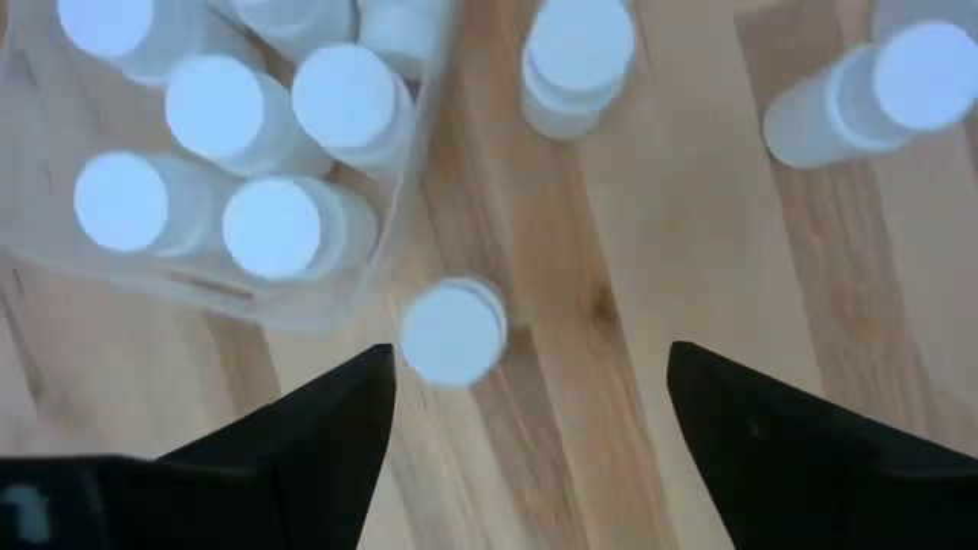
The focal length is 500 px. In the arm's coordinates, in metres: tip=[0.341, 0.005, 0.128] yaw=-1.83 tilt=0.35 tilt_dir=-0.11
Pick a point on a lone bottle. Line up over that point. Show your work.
Lone bottle: pixel (454, 327)
Where the gripper would land: (529, 318)
Error right in the picture ≈ -0.028 m
Error up in the picture ≈ 0.003 m
Picture right, in the arm's axes = (cos(yaw), sin(yaw)) = (cos(-1.83), sin(-1.83)) = (-0.256, -0.967)
Picture up, in the arm's axes = (-sin(yaw), cos(yaw)) = (0.967, -0.256)
Move = error right × picture right + error up × picture up = -0.028 × (-0.256, -0.967) + 0.003 × (0.967, -0.256) = (0.010, 0.026) m
Goal = tip + move = (0.341, 0.005) + (0.010, 0.026) = (0.351, 0.031) m
Length of the move = √(0.010² + 0.026²) = 0.028 m
Already lined up (within 0.02 m)? 0.028 ≥ 0.02, so no
